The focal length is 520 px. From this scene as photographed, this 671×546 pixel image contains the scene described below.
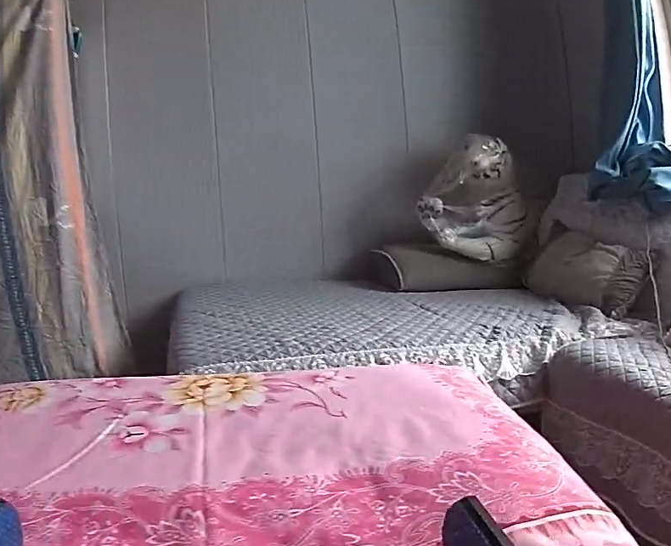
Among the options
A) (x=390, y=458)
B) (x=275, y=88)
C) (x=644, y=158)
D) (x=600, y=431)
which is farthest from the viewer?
(x=275, y=88)

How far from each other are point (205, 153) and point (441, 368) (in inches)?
59.19

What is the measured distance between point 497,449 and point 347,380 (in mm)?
244

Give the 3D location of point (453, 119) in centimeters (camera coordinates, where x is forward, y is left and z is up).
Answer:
(223.9, -54.1, 68.9)

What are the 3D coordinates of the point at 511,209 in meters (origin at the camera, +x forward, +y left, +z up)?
(2.095, -0.741, 0.278)

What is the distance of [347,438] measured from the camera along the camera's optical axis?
511mm

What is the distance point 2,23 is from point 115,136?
0.693 m

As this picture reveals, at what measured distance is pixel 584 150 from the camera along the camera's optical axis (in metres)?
2.379

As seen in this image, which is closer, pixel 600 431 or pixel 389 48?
pixel 600 431

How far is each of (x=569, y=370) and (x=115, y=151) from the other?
1.688m

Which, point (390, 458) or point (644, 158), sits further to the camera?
point (644, 158)

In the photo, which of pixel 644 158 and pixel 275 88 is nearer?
pixel 644 158

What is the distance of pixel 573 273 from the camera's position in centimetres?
173.4

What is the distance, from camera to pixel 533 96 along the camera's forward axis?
2360 millimetres

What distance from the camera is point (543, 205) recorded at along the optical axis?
2.195 metres

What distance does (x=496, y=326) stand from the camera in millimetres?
1411

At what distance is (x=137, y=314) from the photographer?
1935 millimetres

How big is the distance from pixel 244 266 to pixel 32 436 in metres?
1.576

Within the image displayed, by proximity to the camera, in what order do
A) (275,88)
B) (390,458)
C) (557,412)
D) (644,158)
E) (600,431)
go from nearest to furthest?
(390,458) → (600,431) → (557,412) → (644,158) → (275,88)

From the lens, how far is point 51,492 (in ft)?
1.254

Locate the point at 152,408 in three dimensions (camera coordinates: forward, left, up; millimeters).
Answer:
(573, 214, -158)

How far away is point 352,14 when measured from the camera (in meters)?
2.049

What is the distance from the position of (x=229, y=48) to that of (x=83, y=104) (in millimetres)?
605
